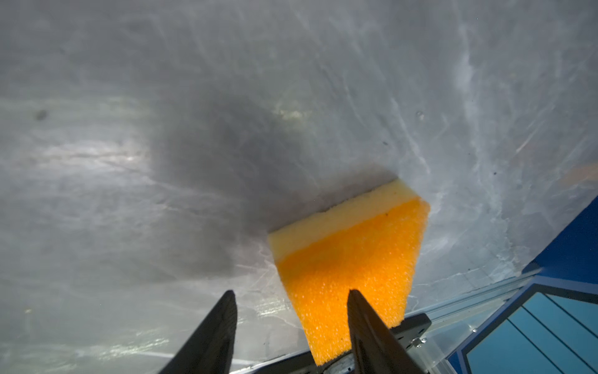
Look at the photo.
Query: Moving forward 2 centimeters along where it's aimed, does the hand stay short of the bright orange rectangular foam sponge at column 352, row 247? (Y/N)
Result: N
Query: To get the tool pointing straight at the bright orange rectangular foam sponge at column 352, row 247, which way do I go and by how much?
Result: Right: 2.7 centimeters, up: 2.3 centimeters
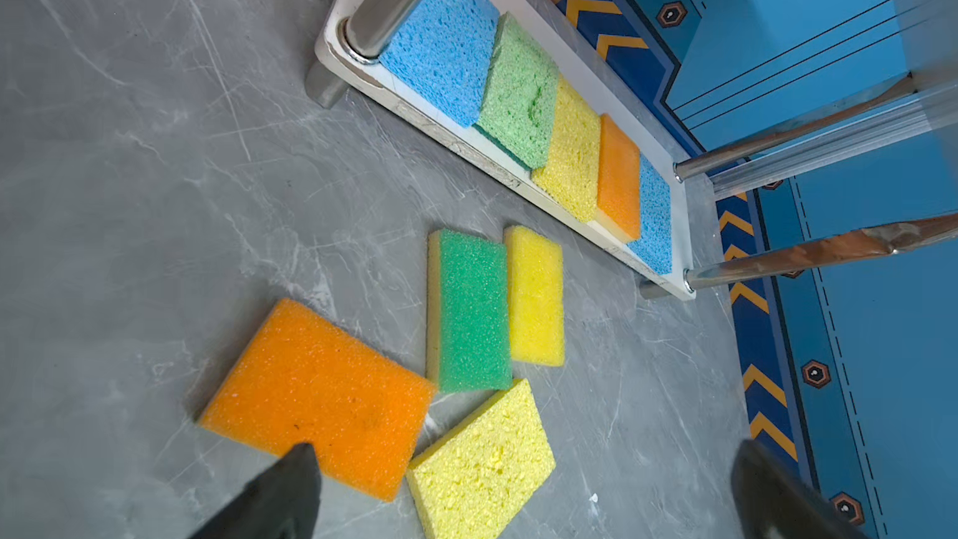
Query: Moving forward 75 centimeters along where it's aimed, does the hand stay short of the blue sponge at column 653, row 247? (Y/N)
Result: N
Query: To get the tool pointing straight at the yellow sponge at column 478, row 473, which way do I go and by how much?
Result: Left: 3.4 centimeters, down: 20.0 centimeters
